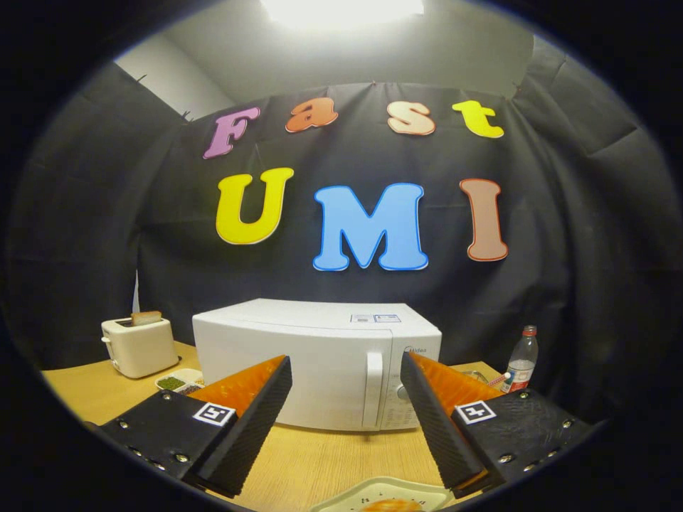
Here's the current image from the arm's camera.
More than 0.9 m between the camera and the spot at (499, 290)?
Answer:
nope
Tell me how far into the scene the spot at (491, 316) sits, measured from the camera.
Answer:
about 0.553 m
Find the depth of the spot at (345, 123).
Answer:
about 0.764 m
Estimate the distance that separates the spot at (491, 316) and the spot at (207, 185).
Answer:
about 1.140 m
